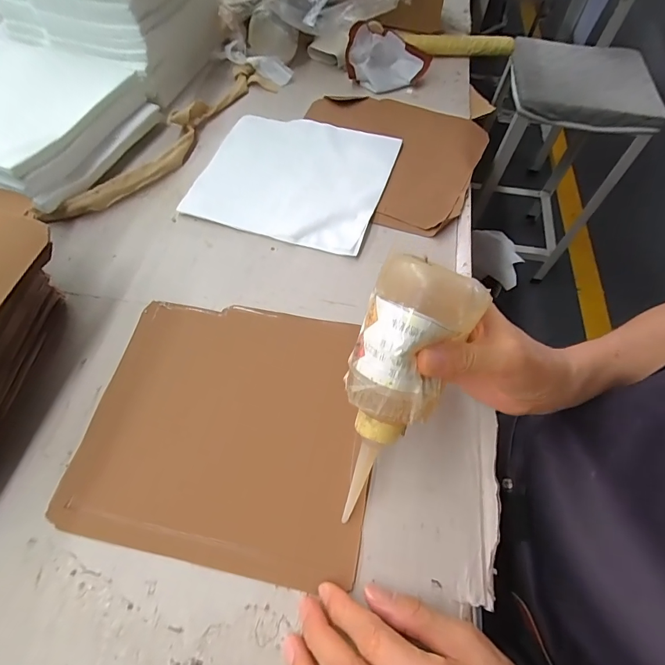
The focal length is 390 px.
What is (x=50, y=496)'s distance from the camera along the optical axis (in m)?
0.281

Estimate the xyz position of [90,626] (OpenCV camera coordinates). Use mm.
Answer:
(-151, 184, 241)

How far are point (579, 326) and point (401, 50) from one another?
54.22 inches

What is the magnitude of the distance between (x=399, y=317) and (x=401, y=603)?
0.172 metres

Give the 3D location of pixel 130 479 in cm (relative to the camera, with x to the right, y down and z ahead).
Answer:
(-15.0, 10.9, 28.7)

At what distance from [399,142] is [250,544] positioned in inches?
17.83

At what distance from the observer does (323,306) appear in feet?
1.174

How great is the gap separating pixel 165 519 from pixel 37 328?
0.618 feet

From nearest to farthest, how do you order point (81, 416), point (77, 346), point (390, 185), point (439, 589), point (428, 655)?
point (428, 655) < point (439, 589) < point (81, 416) < point (77, 346) < point (390, 185)

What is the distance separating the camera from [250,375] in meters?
0.334

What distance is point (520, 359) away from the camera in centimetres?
22.7

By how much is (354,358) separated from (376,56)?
0.502 m

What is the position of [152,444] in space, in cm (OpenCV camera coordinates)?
(-14.1, 8.8, 30.2)

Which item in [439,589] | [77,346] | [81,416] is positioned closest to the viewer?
[439,589]

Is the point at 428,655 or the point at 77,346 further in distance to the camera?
the point at 77,346

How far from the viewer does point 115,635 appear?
0.785ft

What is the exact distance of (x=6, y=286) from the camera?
279 mm

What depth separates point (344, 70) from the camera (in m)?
0.551

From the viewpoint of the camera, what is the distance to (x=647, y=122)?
2.899ft

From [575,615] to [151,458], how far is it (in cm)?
30.8

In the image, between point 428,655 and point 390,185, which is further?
point 390,185

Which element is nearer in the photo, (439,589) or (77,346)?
(439,589)

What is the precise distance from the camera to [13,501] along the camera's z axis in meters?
0.279
